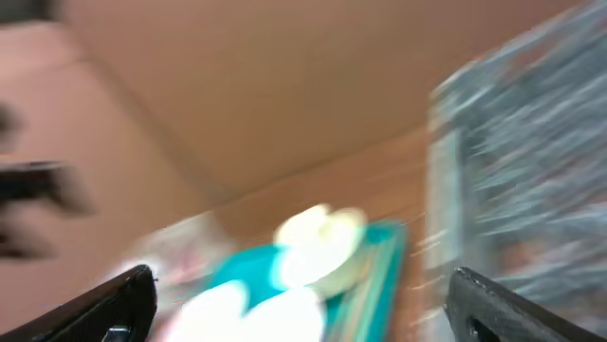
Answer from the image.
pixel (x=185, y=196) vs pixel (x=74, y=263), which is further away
pixel (x=185, y=196)
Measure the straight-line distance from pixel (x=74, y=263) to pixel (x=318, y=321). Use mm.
822
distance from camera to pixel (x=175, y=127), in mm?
911
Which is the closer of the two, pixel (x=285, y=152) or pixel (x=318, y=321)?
pixel (x=318, y=321)
